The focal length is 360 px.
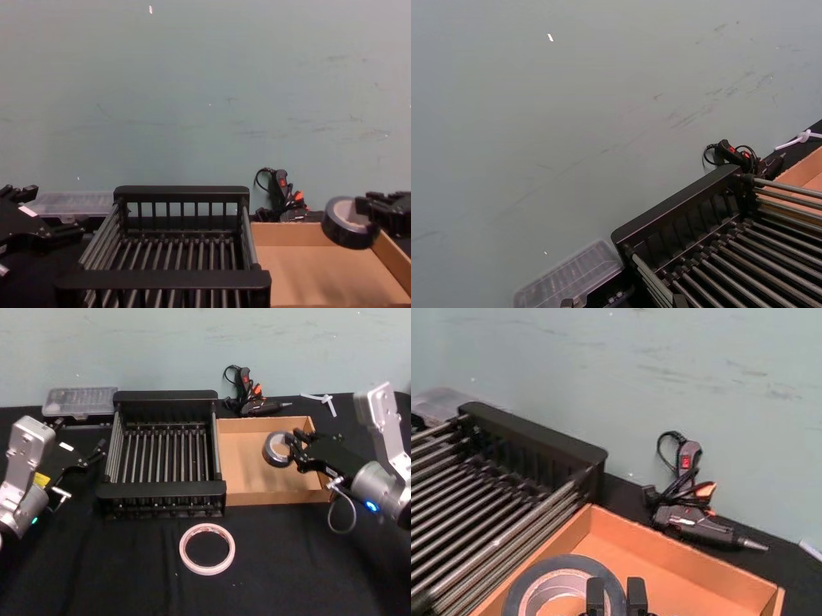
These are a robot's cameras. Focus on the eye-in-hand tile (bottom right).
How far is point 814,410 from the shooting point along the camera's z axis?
1.141ft

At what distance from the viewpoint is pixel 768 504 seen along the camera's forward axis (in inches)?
16.22

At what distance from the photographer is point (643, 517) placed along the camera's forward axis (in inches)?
17.19

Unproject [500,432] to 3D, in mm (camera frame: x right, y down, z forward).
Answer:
(-138, -35, 428)

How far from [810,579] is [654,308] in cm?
32.3

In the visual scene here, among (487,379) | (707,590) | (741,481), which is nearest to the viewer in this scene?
(707,590)

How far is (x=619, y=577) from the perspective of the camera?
0.353 meters

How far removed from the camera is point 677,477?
1.373 ft

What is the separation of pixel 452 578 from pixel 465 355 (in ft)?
1.393

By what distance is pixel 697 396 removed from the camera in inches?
15.71

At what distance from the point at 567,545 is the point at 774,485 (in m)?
0.232

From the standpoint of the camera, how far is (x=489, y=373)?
0.552 m

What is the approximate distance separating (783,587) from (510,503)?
12.01 inches

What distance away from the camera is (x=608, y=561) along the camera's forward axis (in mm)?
369

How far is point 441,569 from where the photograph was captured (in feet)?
1.066

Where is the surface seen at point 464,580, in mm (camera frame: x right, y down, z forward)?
(-111, 87, 256)

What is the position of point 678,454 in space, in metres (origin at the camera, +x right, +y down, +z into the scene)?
(0.070, -0.008, 0.409)

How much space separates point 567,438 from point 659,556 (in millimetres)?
162

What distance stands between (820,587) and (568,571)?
29.8cm

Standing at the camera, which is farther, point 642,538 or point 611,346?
point 611,346

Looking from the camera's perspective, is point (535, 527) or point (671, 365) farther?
point (671, 365)

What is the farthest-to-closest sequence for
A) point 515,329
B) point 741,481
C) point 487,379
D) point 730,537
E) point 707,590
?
1. point 487,379
2. point 515,329
3. point 741,481
4. point 730,537
5. point 707,590

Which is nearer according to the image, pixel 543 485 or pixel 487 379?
pixel 543 485
